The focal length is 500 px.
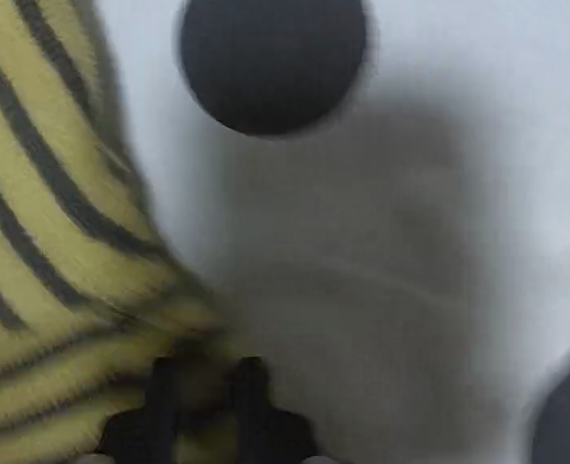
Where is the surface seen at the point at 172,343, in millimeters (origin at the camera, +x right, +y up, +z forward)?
(-33, -33, 143)

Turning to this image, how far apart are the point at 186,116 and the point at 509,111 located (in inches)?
4.17

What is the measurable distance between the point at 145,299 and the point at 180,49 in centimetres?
8.0

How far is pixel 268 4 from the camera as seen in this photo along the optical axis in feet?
0.498

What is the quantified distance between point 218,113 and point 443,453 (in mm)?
131

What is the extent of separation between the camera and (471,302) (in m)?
0.148

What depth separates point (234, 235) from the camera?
0.482ft

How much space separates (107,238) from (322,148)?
0.230 feet

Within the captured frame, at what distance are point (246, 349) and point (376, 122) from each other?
0.261ft

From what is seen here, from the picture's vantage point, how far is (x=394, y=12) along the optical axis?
15.2 centimetres

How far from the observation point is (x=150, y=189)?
0.485 ft

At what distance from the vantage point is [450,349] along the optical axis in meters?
0.147

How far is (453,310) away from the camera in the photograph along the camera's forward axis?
0.147 metres

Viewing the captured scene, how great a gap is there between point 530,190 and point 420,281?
0.049 m

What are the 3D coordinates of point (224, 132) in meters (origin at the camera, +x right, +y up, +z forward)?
(-0.018, 0.030, 0.149)

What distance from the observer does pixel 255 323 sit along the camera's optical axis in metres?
0.146

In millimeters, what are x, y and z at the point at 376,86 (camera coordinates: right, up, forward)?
(30, 45, 150)

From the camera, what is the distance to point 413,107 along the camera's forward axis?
0.150 metres
